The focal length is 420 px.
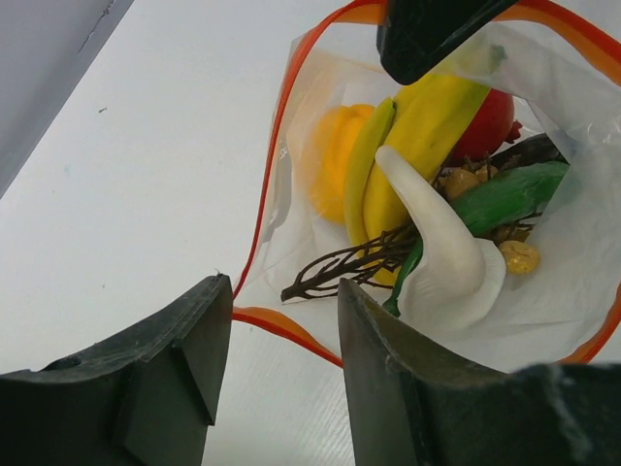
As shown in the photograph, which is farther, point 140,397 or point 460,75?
point 460,75

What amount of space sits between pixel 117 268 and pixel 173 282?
2.85 inches

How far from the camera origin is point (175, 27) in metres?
0.52

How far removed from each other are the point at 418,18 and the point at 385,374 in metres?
0.10

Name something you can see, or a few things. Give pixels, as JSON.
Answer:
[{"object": "zipper", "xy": [266, 166]}]

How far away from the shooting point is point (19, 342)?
440mm

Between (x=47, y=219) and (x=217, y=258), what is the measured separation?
0.24m

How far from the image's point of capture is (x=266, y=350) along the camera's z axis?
0.35 metres

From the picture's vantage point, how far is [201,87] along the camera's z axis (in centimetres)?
47.2

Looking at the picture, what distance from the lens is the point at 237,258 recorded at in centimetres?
39.1

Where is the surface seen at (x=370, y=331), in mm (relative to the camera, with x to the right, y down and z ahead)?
(13, 22, 93)

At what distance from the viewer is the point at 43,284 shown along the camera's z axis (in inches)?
17.91

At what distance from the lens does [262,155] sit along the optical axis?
0.42 m

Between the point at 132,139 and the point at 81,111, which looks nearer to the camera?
the point at 132,139

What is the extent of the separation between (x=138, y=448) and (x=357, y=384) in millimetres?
47

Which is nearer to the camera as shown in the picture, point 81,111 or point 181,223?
point 181,223

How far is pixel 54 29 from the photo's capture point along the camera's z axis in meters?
0.54

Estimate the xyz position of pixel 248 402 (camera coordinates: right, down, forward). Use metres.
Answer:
(-0.052, 0.141, 0.346)
